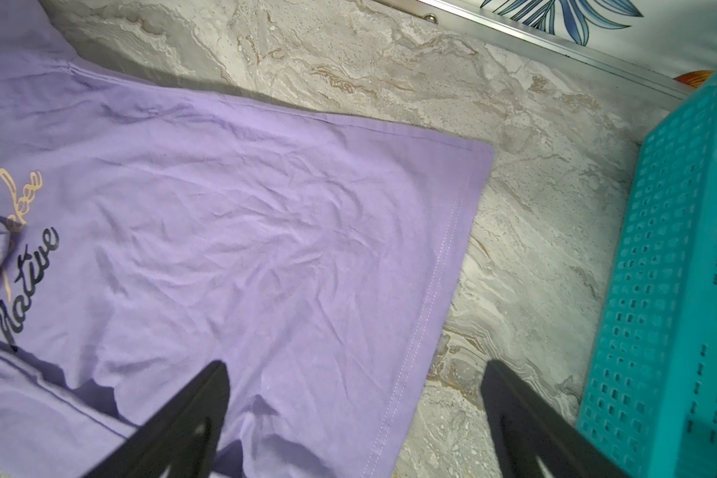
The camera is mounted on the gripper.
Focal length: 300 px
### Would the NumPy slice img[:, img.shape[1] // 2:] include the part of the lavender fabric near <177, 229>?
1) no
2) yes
1

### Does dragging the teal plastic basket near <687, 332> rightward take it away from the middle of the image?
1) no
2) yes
2

